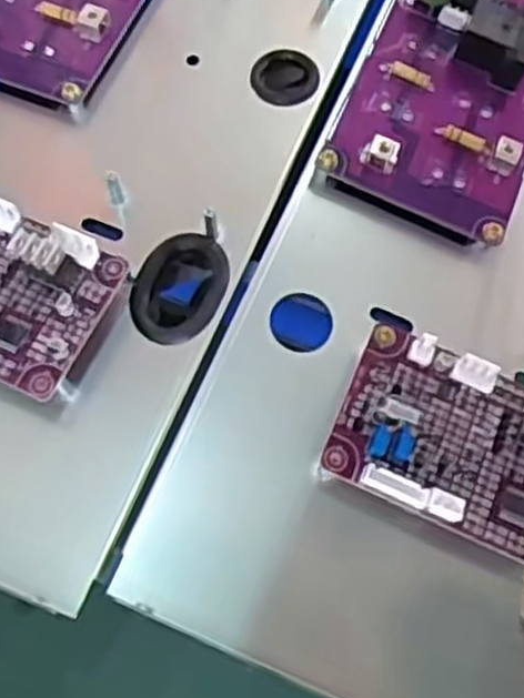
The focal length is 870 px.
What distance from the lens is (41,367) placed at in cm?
30.6

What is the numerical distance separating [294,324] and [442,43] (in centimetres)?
15.0

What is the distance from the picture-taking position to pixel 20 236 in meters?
0.309

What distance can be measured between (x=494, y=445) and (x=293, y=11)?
221mm

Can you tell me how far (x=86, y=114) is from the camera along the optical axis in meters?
0.374

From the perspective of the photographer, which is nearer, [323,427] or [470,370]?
[470,370]

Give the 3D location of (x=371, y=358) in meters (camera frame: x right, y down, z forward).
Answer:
(0.040, 0.003, 0.315)

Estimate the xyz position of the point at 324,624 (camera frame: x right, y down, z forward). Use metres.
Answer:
(0.026, 0.112, 0.364)

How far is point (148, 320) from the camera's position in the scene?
1.090 ft

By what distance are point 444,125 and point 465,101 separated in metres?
0.018

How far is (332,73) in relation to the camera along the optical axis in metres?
0.378

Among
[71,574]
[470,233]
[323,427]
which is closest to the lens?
[71,574]

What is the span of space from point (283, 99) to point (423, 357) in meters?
0.136

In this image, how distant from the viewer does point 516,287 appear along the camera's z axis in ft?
1.159

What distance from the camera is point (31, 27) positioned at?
1.242 ft

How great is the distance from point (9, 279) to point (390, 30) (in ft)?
0.652

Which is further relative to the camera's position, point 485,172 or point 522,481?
point 485,172

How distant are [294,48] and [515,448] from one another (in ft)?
0.661

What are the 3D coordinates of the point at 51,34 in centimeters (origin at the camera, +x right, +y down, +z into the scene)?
(-9.3, -13.9, 37.7)

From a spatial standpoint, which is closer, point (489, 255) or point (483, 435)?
point (483, 435)

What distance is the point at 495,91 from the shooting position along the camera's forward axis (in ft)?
1.222

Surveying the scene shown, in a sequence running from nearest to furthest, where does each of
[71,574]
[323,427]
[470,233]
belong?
1. [71,574]
2. [470,233]
3. [323,427]

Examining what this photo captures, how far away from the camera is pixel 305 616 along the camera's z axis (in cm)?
36.4
